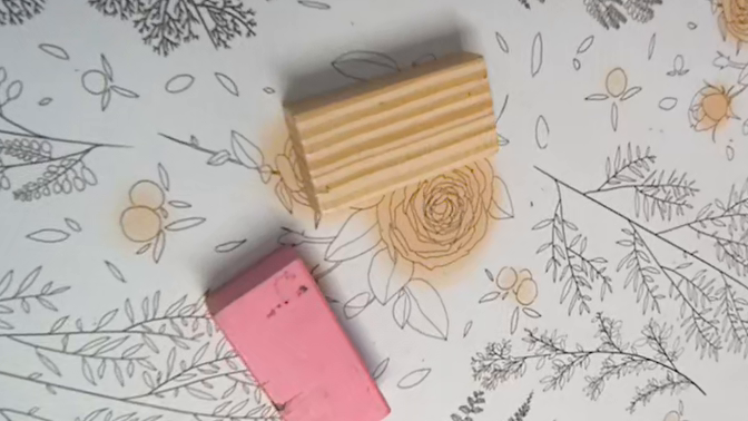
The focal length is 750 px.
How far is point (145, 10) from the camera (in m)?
0.193
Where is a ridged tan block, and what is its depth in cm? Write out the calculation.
Position in the image: (383, 133)
Edges: (298, 164), (490, 103)
Size in pixels = √((490 - 298)² + (164 - 103)²) = 201 px
Real size ≈ 6.0 cm
Distance = focal length × real size / size in pixels = 750 × 6.0 / 201 = 22.4 cm
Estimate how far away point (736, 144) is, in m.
0.300
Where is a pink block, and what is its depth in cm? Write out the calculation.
Position in the image: (272, 314)
Edges: (260, 383), (342, 329)
Size in pixels = √((342 - 260)² + (383 - 329)²) = 98 px
Real size ≈ 2.8 cm
Distance = focal length × real size / size in pixels = 750 × 2.8 / 98 = 21.4 cm
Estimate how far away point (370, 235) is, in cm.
23.9
